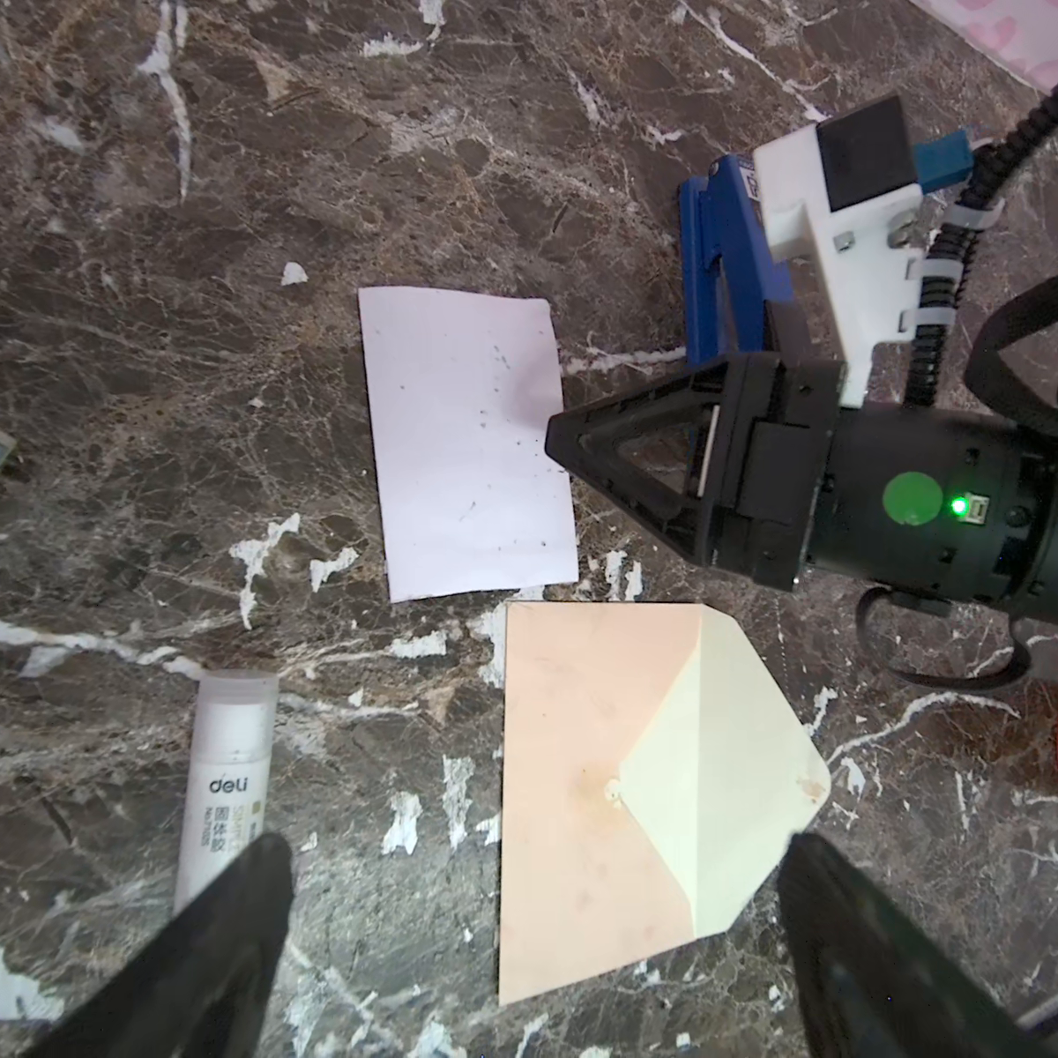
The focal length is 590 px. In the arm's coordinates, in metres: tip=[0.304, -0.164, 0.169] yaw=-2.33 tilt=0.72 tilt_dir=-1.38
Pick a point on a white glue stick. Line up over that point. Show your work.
White glue stick: pixel (235, 696)
Where the gripper would land: (344, 703)
Gap right in the picture ~ -0.039 m
Gap up in the picture ~ 0.010 m
Picture right, in the arm's axes = (cos(yaw), sin(yaw)) = (cos(-2.33), sin(-2.33)) = (-0.688, -0.725)
Picture up, in the arm's axes = (-sin(yaw), cos(yaw)) = (0.725, -0.688)
Move = gap right * picture right + gap up * picture up = -0.039 * (-0.688, -0.725) + 0.010 * (0.725, -0.688) = (0.034, 0.021) m
Goal = tip + move = (0.304, -0.164) + (0.034, 0.021) = (0.338, -0.143) m
Distance to move = sqrt(0.034**2 + 0.021**2) = 0.040 m
Already lined up (within 0.02 m)? 0.040 >= 0.02, so no
